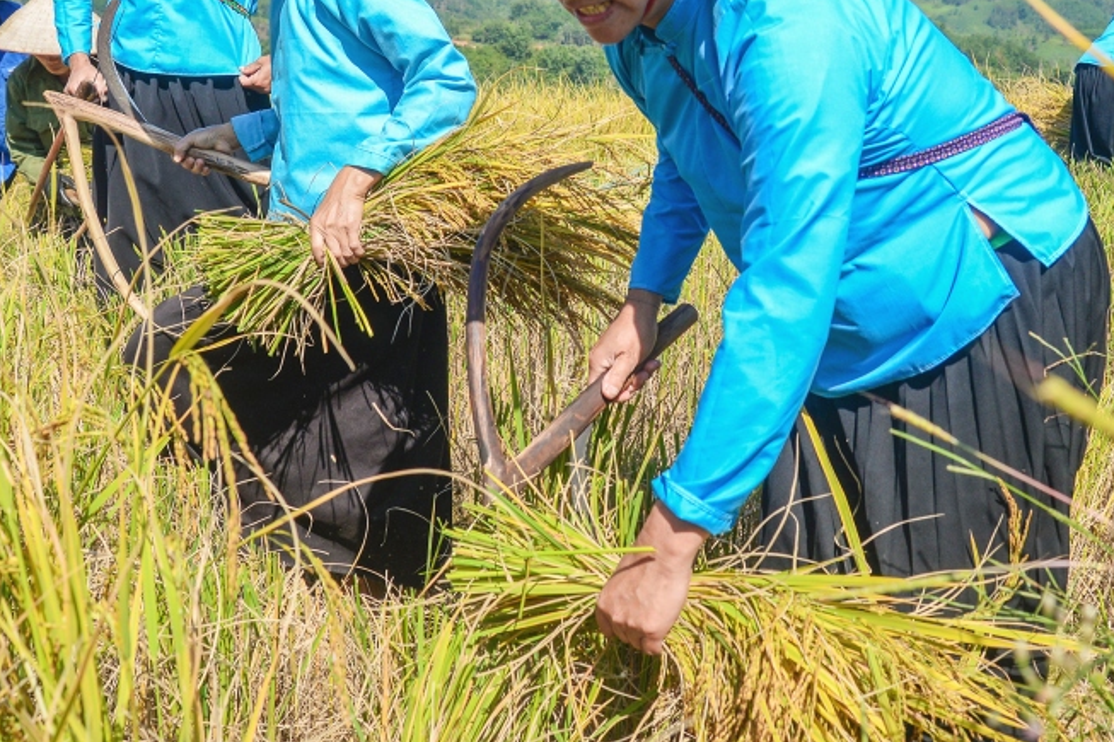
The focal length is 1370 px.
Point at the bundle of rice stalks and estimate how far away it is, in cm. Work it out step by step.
Location: (785, 674)
Edge pixels: (452, 563), (1012, 741)
Size in pixels = sqrt((1012 - 452)^2 + (741 - 563)^2) = 588 px
True size ≈ 59.6 cm
Distance from the camera = focal length * true size / size in pixels = 1370 * 59.6 / 588 = 138.9 cm
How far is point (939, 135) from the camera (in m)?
1.415
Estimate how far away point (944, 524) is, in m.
1.499
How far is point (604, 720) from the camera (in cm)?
159.9
